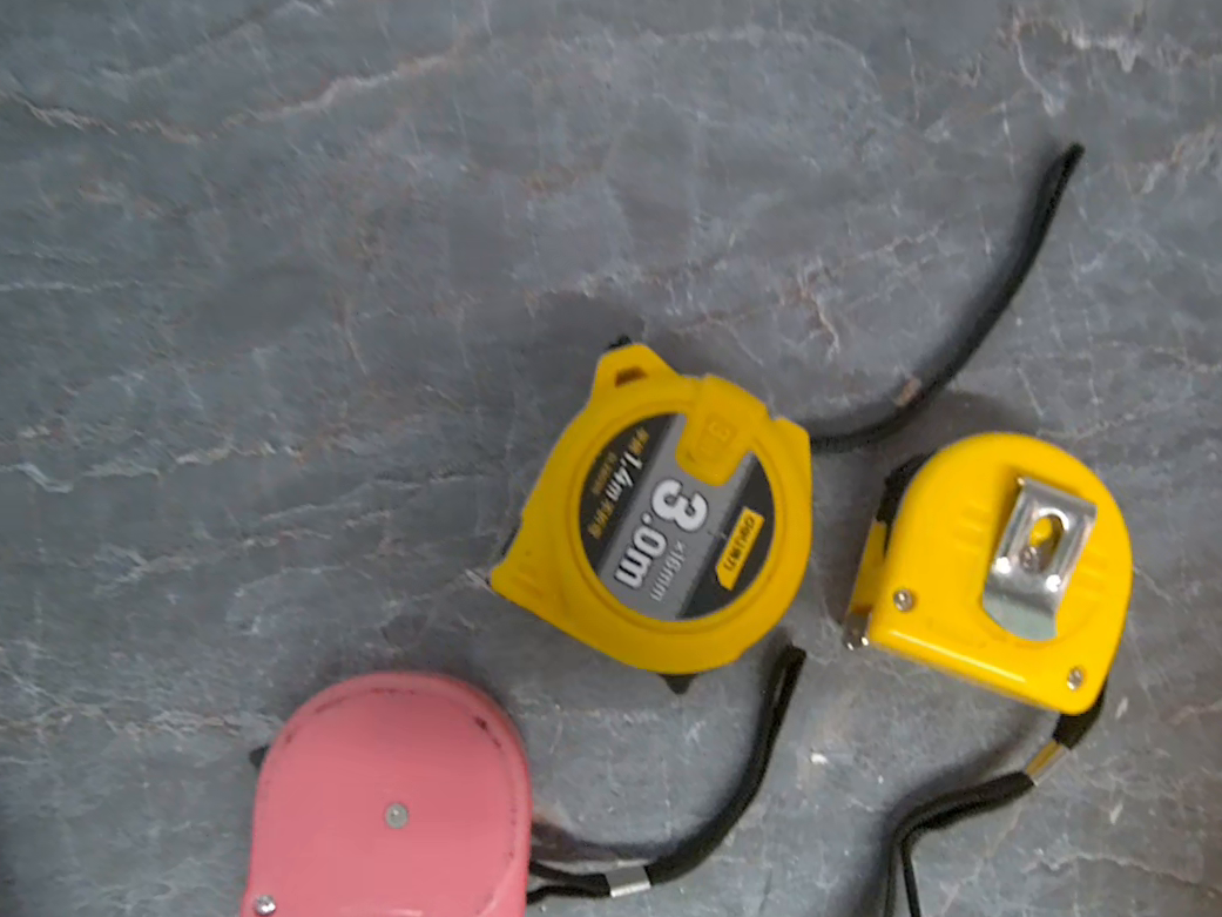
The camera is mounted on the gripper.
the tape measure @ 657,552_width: 6cm
